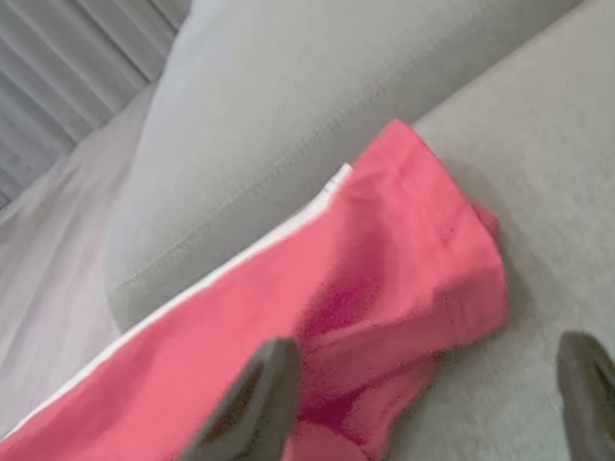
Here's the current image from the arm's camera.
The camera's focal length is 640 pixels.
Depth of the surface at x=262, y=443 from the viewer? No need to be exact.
3 in
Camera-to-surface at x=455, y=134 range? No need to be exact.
12 in
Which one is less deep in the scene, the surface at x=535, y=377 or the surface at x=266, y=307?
the surface at x=535, y=377
